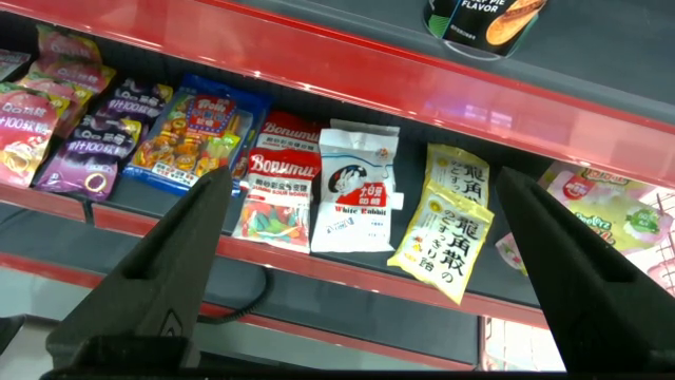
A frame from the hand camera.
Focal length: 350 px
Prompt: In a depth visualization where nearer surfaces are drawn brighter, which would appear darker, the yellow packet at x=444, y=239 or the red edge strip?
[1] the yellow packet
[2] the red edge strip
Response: [2] the red edge strip

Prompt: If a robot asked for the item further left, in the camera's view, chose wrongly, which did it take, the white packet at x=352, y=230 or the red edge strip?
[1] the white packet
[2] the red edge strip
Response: [1] the white packet

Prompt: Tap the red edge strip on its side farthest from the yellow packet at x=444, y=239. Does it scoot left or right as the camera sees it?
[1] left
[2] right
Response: [2] right

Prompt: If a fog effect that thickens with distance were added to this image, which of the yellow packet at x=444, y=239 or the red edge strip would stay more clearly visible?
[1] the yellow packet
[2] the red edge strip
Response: [1] the yellow packet

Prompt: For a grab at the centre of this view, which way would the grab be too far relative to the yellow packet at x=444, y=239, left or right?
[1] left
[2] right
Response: [1] left

